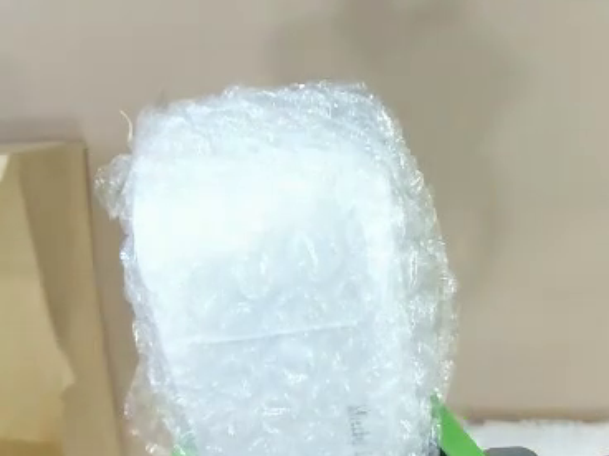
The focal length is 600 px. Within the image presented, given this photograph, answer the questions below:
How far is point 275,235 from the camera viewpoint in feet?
0.330

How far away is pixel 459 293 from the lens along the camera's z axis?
0.366 m

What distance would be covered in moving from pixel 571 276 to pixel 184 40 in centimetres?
28.1

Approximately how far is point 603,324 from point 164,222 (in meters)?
0.352

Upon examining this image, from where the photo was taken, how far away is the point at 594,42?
1.066 feet

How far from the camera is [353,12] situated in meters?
0.331

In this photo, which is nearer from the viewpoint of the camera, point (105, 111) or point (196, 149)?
point (196, 149)

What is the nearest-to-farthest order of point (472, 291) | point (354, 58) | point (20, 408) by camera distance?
point (354, 58), point (472, 291), point (20, 408)

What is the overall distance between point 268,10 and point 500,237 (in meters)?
0.194

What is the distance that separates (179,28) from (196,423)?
11.10 inches

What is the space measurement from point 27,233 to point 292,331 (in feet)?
0.755

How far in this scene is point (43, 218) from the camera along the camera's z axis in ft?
0.990

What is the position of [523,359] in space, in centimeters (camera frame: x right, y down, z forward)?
(14.5, 8.7, 37.4)

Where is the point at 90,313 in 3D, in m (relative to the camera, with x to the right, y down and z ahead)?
(-0.136, 0.054, 0.363)

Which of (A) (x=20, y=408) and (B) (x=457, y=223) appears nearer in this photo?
(B) (x=457, y=223)

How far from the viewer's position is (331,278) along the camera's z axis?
102 millimetres

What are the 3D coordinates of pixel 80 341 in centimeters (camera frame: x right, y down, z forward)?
(-13.7, 6.8, 34.5)

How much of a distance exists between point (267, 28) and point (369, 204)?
26.3cm

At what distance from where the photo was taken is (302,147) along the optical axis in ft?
0.334

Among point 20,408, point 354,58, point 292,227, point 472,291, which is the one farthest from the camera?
point 20,408

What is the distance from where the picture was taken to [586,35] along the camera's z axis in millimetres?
324

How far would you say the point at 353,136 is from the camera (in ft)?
0.335

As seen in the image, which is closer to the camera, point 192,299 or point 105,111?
point 192,299
